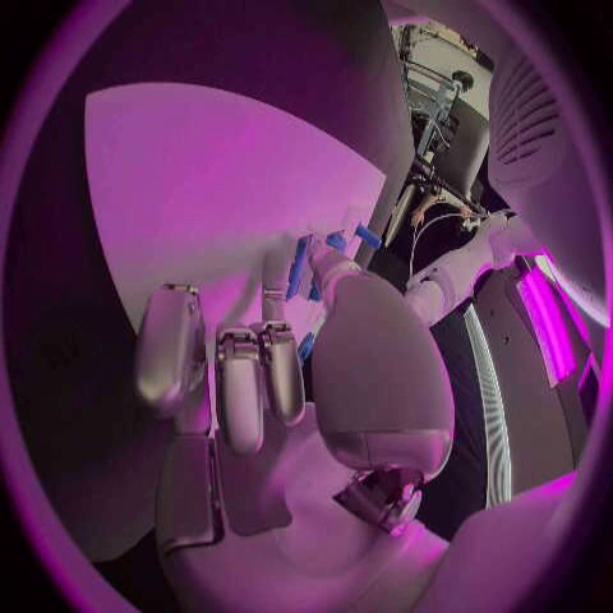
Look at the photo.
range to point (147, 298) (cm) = 6.3
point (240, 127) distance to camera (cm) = 6.1
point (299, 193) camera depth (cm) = 12.0
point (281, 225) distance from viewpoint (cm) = 12.2
